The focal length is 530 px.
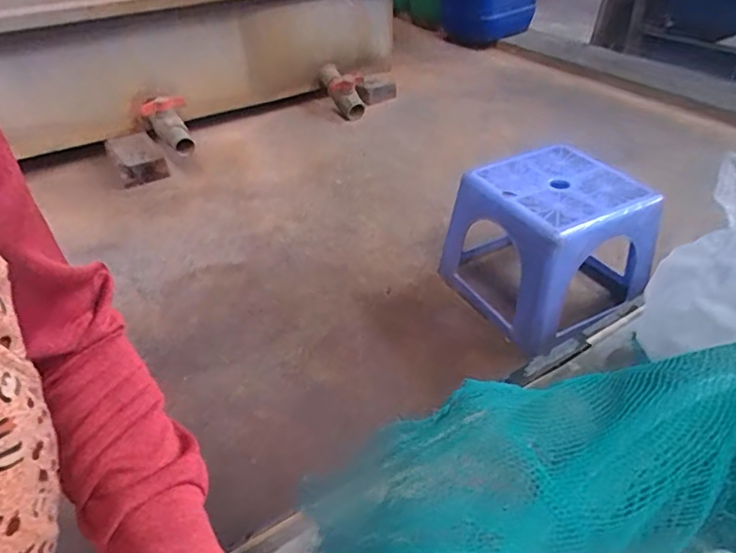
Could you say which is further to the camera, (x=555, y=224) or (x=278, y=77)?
(x=278, y=77)

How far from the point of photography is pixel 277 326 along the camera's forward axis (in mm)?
874

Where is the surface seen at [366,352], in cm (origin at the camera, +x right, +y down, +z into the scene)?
(-0.2, 12.3, 84.5)

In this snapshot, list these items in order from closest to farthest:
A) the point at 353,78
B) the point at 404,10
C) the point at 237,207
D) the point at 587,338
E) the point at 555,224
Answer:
1. the point at 587,338
2. the point at 555,224
3. the point at 237,207
4. the point at 353,78
5. the point at 404,10

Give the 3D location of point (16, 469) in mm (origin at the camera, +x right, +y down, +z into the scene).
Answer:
(-119, 65, 177)

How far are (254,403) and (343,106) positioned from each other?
3.291 ft

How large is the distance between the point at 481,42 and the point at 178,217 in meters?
1.504

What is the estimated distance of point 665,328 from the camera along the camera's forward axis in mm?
619

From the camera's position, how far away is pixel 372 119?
1.524 m

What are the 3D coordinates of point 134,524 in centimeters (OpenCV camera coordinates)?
(-11.5, 12.2, 25.9)

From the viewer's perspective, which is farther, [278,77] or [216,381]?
[278,77]

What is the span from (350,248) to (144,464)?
0.762 m

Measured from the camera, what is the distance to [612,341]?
0.631 metres

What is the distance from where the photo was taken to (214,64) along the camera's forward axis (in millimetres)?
1527

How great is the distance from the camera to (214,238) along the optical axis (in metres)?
1.049

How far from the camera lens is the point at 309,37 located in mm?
1488

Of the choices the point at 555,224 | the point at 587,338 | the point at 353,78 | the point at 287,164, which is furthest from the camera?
the point at 353,78

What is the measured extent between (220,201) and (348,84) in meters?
0.541

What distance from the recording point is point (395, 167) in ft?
4.254

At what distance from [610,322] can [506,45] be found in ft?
5.449

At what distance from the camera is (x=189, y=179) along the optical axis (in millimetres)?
1304

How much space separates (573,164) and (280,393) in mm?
582

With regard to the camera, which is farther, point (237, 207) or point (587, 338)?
point (237, 207)
